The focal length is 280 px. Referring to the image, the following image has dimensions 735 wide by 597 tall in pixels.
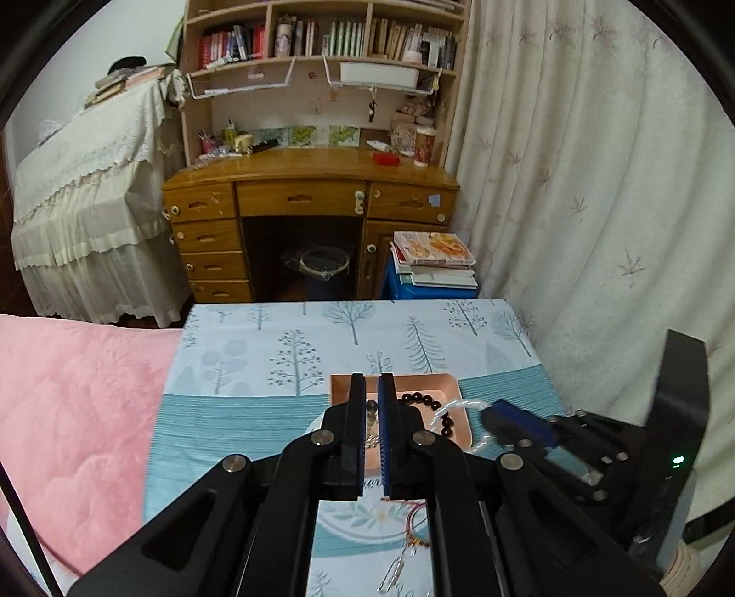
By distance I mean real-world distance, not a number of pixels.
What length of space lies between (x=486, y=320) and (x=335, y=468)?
1.737 feet

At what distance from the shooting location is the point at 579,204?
0.473 metres

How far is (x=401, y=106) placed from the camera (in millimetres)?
1144

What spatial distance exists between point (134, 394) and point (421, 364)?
0.617 m

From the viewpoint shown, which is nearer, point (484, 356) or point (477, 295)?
point (484, 356)

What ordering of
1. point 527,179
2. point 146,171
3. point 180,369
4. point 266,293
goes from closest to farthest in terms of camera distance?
point 180,369 < point 527,179 < point 146,171 < point 266,293

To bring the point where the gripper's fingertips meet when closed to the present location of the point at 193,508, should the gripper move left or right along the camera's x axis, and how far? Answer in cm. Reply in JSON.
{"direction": "left", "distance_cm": 4.1}

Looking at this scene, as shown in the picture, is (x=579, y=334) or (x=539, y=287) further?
(x=539, y=287)

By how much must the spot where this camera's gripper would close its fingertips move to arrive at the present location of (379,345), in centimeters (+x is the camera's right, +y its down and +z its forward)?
(2.2, 2.2, 34.2)

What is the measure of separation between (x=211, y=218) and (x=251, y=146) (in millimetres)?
442

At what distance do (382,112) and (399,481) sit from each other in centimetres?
152.6

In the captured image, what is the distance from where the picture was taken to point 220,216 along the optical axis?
0.971 metres

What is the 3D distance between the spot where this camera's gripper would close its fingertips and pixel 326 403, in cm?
28.2

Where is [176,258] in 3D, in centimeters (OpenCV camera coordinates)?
(-92.9, -25.9, 114.5)

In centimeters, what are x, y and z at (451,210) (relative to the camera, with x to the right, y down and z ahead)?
(33.7, -39.9, 103.2)

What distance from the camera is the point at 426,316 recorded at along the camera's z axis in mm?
530

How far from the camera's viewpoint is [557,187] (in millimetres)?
491

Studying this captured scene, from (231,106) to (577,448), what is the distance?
5.556 feet

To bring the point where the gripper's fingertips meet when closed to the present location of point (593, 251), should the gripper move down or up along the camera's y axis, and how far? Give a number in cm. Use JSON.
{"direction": "up", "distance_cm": 14.8}

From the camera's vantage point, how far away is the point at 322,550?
0.786 feet

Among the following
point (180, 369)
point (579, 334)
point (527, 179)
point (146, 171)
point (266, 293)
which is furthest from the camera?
point (266, 293)

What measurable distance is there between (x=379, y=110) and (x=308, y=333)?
1266 millimetres

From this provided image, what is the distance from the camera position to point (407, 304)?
54.9 centimetres

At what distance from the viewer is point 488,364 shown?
45.7 cm

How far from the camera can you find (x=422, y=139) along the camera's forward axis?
3.286ft

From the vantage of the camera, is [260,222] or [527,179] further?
[260,222]

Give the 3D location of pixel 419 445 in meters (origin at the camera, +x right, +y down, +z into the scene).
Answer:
(0.016, 0.040, 0.076)
